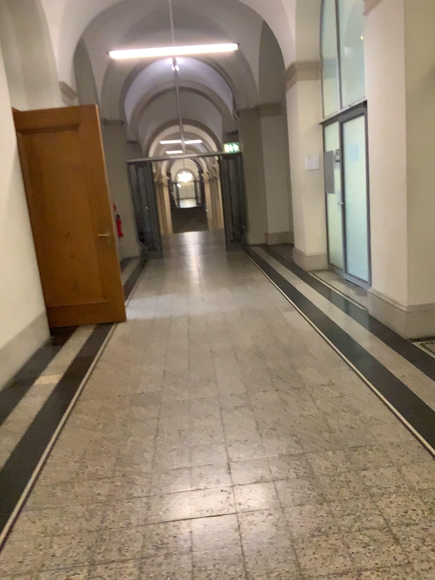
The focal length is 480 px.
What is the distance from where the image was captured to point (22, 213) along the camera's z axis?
469cm

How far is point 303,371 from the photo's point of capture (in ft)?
11.8

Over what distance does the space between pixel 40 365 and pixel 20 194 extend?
171 centimetres

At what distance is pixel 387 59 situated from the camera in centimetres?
394

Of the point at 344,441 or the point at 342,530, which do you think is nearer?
the point at 342,530

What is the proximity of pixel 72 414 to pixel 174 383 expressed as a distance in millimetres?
765

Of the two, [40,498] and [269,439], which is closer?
[40,498]

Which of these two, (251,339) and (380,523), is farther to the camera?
(251,339)

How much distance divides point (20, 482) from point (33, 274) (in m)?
2.61

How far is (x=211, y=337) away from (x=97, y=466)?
215 centimetres

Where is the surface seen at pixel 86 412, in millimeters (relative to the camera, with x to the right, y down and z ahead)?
(-889, 834, 3236)

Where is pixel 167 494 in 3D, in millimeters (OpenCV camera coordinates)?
(-242, 981, 2297)

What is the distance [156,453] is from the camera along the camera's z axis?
2656mm

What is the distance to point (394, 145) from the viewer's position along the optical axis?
3.92m

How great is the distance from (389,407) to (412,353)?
944 mm

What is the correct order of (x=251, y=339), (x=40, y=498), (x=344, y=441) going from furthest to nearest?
(x=251, y=339) > (x=344, y=441) > (x=40, y=498)

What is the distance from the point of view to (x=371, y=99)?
4.26 meters

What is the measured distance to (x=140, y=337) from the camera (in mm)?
4777

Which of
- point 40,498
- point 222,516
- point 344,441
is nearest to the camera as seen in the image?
point 222,516

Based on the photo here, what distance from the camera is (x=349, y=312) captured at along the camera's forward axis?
16.1ft

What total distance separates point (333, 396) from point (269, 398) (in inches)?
16.3

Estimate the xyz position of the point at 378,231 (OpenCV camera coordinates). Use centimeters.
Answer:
(145, -52, 436)

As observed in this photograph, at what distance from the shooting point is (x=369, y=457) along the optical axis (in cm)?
244
